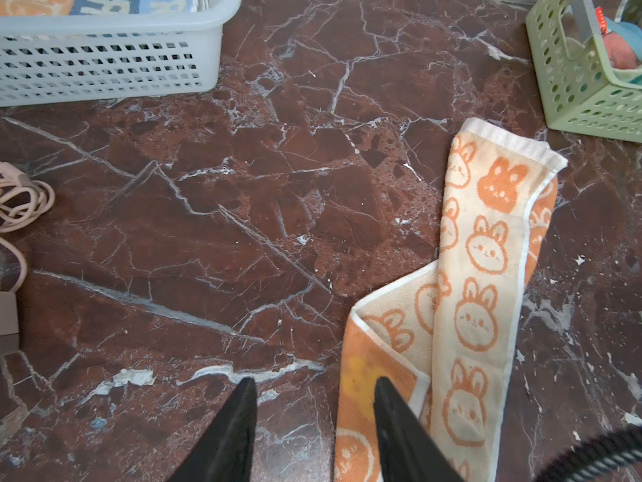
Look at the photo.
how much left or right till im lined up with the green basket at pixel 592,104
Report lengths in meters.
Right 0.332 m.

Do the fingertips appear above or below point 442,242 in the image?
Below.

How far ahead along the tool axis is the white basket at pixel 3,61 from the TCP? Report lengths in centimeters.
19.5 cm.

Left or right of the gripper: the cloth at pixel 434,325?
Right.

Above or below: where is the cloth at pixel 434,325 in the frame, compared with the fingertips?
Above.

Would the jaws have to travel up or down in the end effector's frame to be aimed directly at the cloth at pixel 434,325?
Down.

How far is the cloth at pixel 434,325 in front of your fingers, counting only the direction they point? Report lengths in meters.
0.147 m.

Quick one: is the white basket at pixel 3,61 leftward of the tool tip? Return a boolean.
True

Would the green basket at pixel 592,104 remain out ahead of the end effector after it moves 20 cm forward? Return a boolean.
True

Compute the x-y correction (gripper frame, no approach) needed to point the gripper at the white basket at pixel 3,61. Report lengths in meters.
Left 0.248 m, up 0.110 m.

